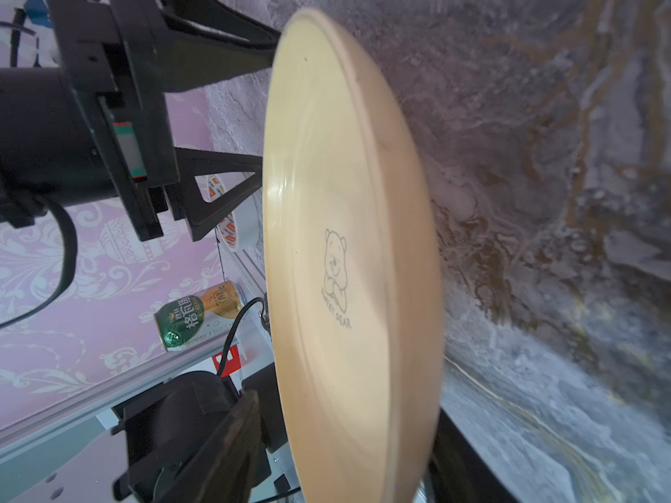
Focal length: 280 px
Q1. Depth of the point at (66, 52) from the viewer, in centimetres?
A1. That's 9.2 centimetres.

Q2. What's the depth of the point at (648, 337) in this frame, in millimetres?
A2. Around 79 millimetres.

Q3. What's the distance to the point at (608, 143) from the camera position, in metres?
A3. About 0.073 metres from the camera.

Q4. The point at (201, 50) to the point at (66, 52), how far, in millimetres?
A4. About 42 millimetres apart.

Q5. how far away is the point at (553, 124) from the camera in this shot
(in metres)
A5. I'd estimate 0.081 metres.

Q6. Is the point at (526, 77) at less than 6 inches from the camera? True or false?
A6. true

